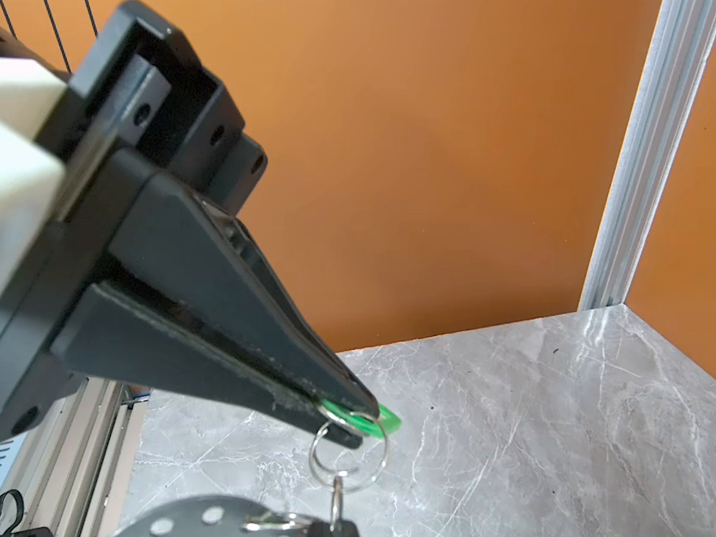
Operator: What's the range from the camera to the surface at (163, 66)? Use centimetres. Format: JSON
Robot: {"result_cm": 10.7}
Operator: Which one is closer up, the surface at (446, 24) or the surface at (164, 358)? Format: JSON
Robot: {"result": "surface at (164, 358)"}
Operator: Can you tell if the surface at (302, 32) is more than 100 centimetres away from the camera? Format: JSON
Robot: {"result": false}
Operator: What is the depth value of the surface at (477, 433)? Use centimetres. Format: JSON
Robot: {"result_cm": 49.4}
Operator: depth from camera for the surface at (515, 311)
Use centimetres. Format: JSON
Robot: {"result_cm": 69.5}
